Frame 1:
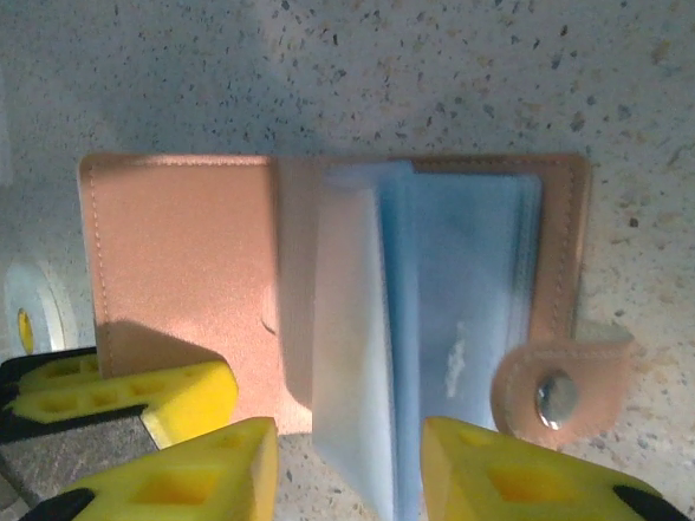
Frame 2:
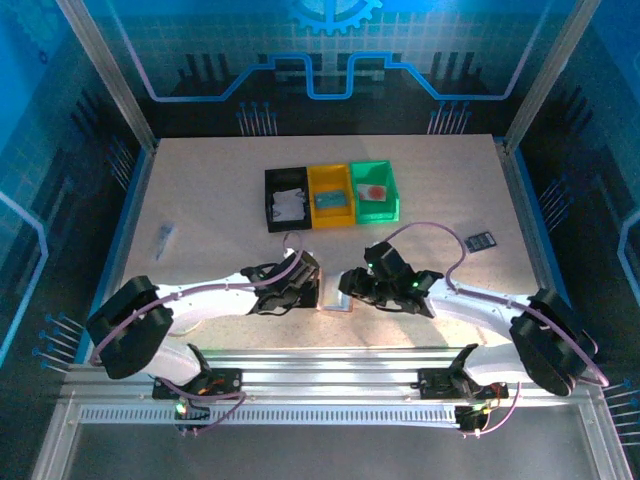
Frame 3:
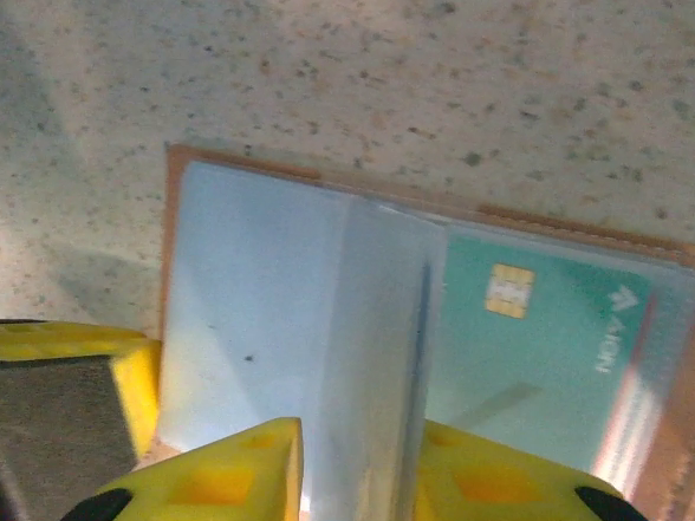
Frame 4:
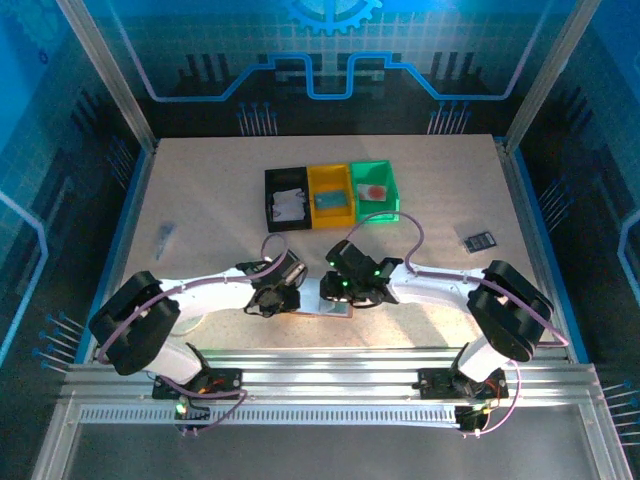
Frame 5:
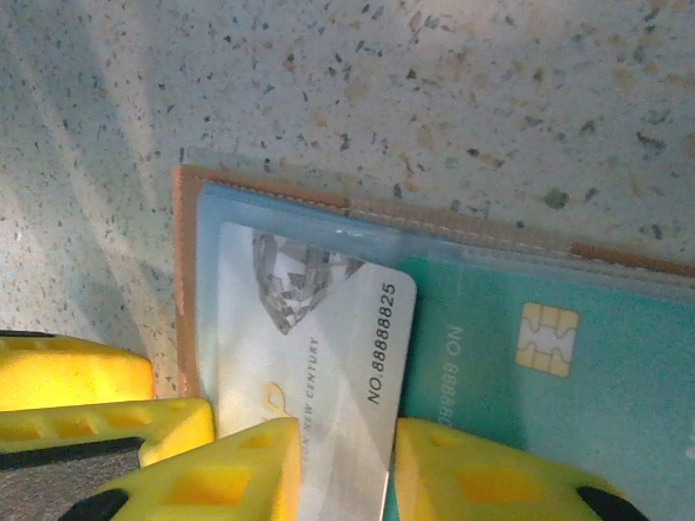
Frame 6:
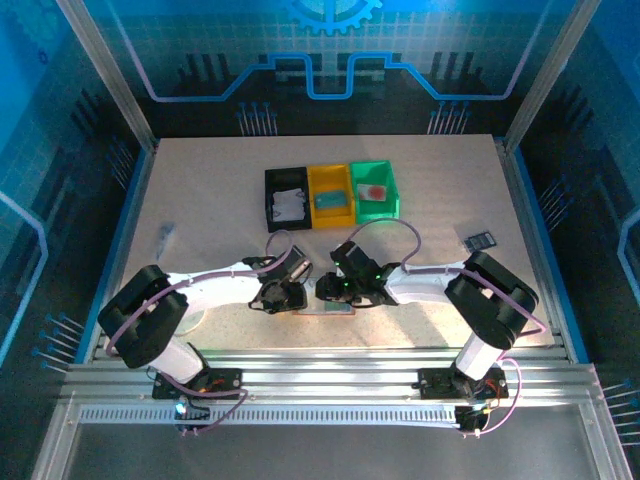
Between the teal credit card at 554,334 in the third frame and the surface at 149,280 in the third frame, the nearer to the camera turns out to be the teal credit card at 554,334 in the third frame.
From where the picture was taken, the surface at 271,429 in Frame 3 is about three inches away.
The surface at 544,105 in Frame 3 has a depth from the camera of four inches.
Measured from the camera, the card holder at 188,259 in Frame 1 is six inches away.
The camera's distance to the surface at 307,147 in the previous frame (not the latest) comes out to four inches.
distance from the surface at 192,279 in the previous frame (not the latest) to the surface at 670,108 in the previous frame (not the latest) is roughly five inches
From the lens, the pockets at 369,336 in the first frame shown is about five inches away.
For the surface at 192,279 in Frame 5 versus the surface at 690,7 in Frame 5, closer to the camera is the surface at 690,7 in Frame 5.
